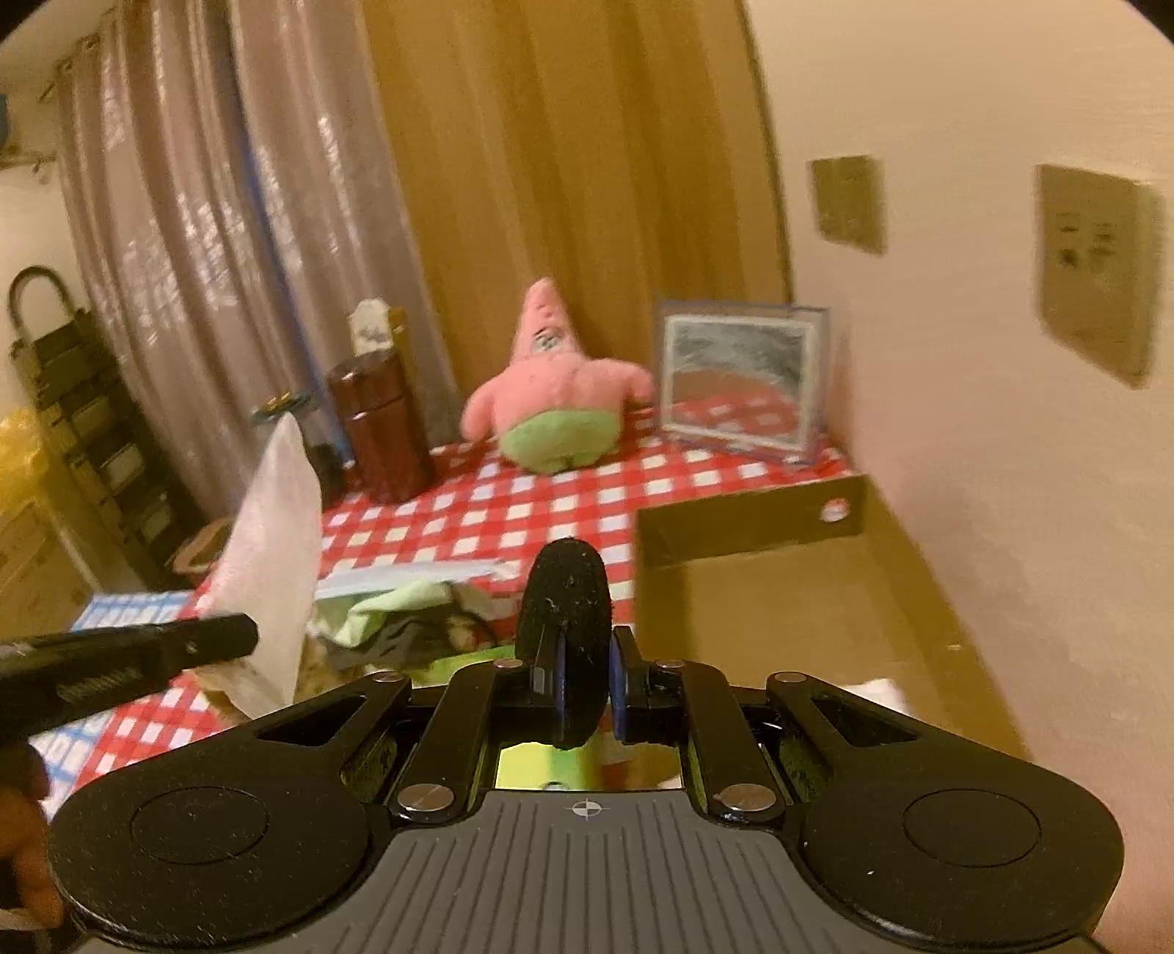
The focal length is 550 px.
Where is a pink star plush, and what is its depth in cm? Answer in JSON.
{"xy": [558, 397], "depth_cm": 62.4}
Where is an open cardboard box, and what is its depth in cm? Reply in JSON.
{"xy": [771, 610], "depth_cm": 41.5}
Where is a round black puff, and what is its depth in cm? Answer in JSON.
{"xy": [566, 617], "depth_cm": 12.5}
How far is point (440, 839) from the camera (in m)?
0.05
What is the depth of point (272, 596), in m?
0.23
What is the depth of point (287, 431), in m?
0.26
